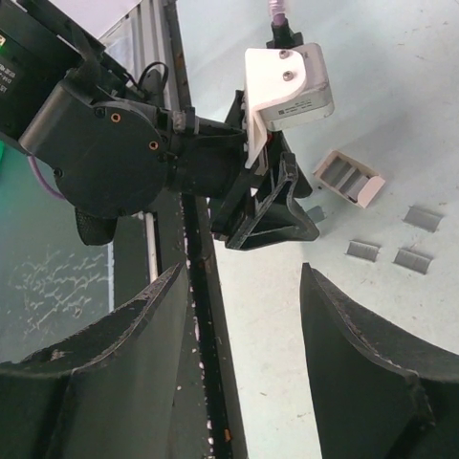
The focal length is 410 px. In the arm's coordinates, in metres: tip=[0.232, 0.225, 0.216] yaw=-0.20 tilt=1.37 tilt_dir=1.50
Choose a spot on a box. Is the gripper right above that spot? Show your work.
Box: at (349, 177)
Where the gripper would land: (393, 352)
Error right in the image ≈ -0.014 m
Error up in the image ≈ 0.154 m
Image right, in the arm's axes = (cos(yaw), sin(yaw)) = (cos(-0.20), sin(-0.20)) = (0.980, -0.199)
Image up, in the arm's axes = (-sin(yaw), cos(yaw)) = (0.199, 0.980)
Move = error right × image right + error up × image up = -0.014 × (0.980, -0.199) + 0.154 × (0.199, 0.980) = (0.017, 0.154) m
New position = tip + move = (0.232, 0.225) + (0.017, 0.154) = (0.249, 0.379) m
Length of the move = √(0.017² + 0.154²) = 0.155 m
Lined up (within 0.02 m)? 0.155 ≥ 0.02, so no
